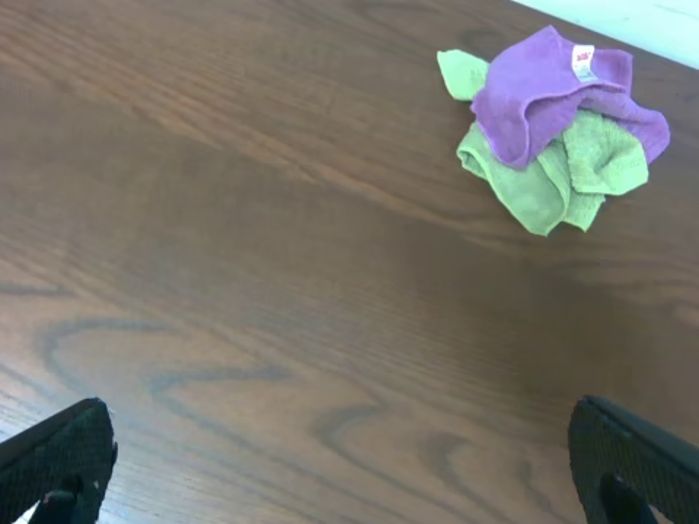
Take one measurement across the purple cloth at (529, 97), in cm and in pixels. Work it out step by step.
Physical span ≈ 14.9 cm
Endpoints: (473, 100), (630, 92)
Span in pixels = sqrt((630 - 473)^2 + (100 - 92)^2) = 157 px
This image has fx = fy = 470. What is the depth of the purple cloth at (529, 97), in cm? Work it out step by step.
Depth = focal length * physical span / span in pixels = 470 * 14.9 / 157 = 44.6 cm
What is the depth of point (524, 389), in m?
0.420
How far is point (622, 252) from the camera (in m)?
0.484
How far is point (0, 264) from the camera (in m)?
0.396
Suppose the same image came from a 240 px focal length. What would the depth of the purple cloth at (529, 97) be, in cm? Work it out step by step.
Depth = focal length * physical span / span in pixels = 240 * 14.9 / 157 = 22.8 cm
